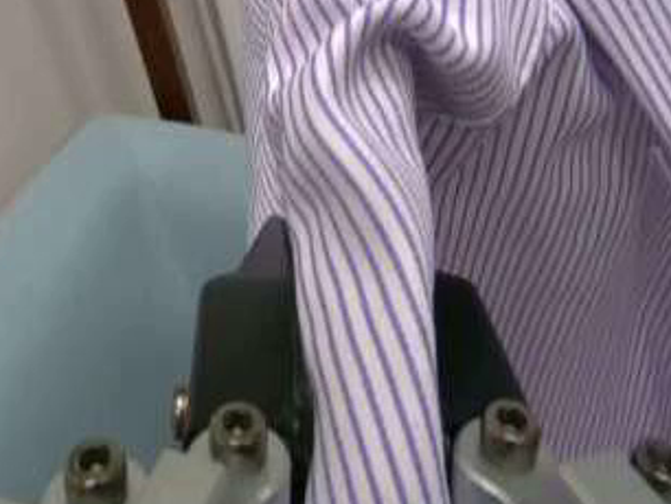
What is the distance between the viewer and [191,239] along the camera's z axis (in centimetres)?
65.7

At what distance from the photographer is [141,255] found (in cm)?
64.6

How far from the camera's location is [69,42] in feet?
2.419

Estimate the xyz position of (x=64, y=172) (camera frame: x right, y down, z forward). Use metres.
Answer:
(-0.250, -0.055, 0.631)

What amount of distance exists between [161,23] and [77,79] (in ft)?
0.342

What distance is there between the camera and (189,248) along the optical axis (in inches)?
26.04

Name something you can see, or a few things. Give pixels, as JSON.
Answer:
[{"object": "striped cloth", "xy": [382, 467]}]

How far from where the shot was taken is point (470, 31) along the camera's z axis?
0.135 meters

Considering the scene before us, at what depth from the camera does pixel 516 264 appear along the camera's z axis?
0.577ft

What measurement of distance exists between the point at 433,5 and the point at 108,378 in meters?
0.518

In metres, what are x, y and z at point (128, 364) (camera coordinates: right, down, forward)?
(-0.186, 0.076, 0.617)

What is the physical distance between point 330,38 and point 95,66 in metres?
0.714

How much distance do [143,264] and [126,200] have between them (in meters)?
0.051

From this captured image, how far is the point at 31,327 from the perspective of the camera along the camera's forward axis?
1.669 feet

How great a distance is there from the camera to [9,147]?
638 mm
